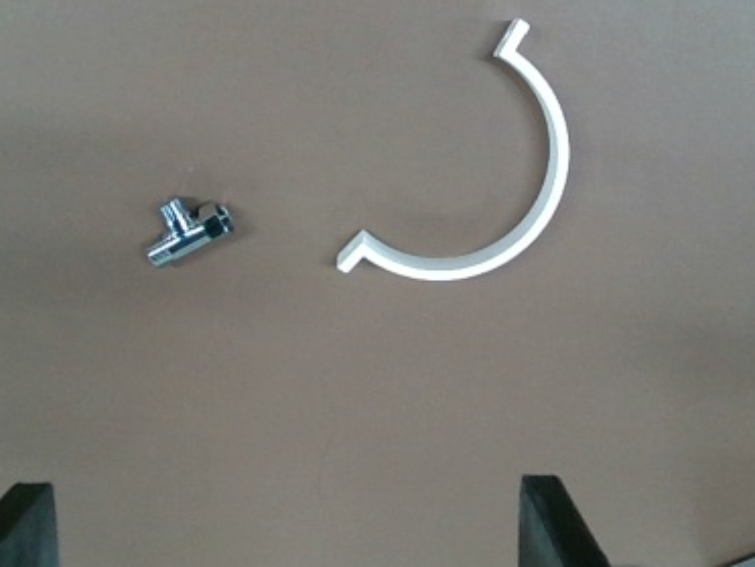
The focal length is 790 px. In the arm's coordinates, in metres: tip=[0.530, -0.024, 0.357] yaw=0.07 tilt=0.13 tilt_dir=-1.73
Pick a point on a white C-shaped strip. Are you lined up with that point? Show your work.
White C-shaped strip: pixel (364, 246)
Where the gripper would land: (342, 175)
Gap right in the image ≈ 0.015 m
Gap up in the image ≈ -0.045 m
Image right, in the arm's axes = (cos(yaw), sin(yaw)) = (cos(0.07), sin(0.07)) = (0.998, 0.070)
Image up, in the arm's axes = (-sin(yaw), cos(yaw)) = (-0.070, 0.998)
Move = gap right × image right + gap up × image up = 0.015 × (0.998, 0.070) + (-0.045) × (-0.070, 0.998) = (0.018, -0.044) m
New position = tip + move = (0.530, -0.024) + (0.018, -0.044) = (0.548, -0.068) m
Distance to move = √(0.018² + (-0.044)²) = 0.048 m
Lined up (within 0.02 m)? 0.048 ≥ 0.02, so no
